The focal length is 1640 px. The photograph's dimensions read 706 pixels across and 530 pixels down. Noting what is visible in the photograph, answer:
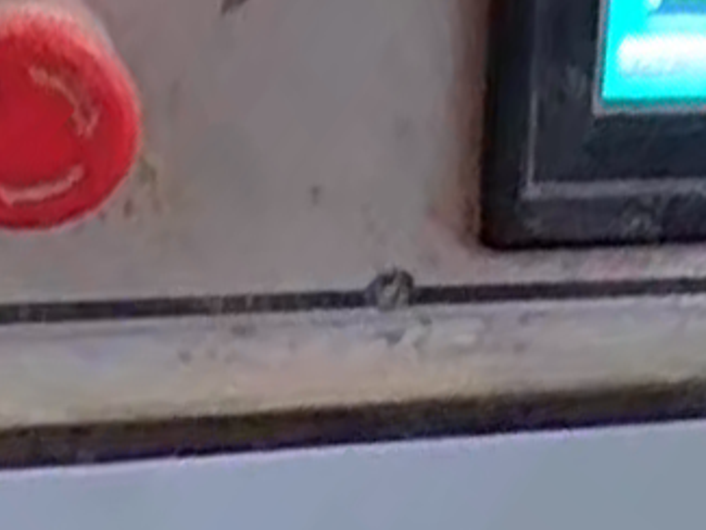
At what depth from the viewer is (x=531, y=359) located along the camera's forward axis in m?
0.324

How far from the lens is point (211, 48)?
291 millimetres

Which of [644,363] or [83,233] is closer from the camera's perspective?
[83,233]

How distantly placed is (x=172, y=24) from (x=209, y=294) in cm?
5.1

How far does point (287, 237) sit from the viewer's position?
30.8 centimetres

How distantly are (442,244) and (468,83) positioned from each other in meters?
0.032

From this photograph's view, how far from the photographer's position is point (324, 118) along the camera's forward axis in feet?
0.983

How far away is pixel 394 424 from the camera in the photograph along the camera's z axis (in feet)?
1.016

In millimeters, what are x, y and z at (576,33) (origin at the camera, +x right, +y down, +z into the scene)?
(41, -42, 295)

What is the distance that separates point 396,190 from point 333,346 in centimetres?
3.5

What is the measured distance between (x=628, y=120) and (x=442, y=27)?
0.129 feet

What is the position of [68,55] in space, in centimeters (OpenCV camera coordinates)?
(-4.3, -3.2, 25.5)

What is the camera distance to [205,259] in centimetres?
30.5

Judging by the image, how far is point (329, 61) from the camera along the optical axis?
0.969 feet

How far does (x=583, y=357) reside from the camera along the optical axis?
32.5 centimetres

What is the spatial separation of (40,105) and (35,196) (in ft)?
0.048

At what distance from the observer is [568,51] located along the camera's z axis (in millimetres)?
296

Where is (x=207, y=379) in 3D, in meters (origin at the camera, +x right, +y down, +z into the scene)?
(-0.027, 0.021, 0.310)

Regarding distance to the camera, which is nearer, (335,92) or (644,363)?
(335,92)

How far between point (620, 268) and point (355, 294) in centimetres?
5.2
